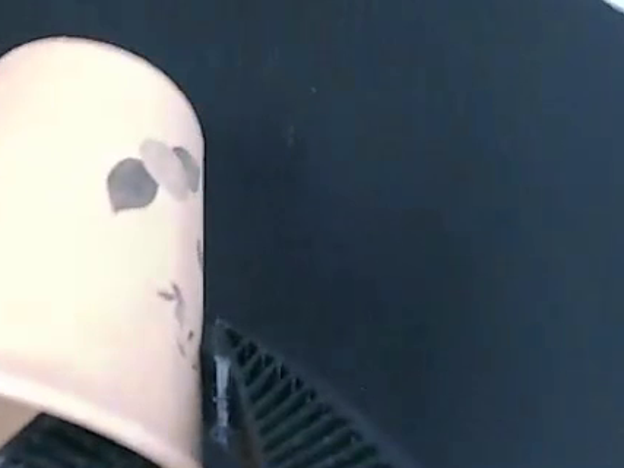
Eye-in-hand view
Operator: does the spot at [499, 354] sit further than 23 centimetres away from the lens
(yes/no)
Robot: Yes.
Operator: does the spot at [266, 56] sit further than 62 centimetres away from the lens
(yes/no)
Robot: No.
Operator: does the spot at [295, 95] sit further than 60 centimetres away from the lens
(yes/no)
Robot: No.
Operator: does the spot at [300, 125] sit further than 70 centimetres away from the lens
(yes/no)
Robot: No.
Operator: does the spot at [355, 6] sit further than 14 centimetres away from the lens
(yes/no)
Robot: Yes.
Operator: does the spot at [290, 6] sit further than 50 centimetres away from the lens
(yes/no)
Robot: No.
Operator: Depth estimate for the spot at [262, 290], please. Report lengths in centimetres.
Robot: 28.1 centimetres.
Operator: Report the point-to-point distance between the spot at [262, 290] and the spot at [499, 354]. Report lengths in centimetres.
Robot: 12.4 centimetres.
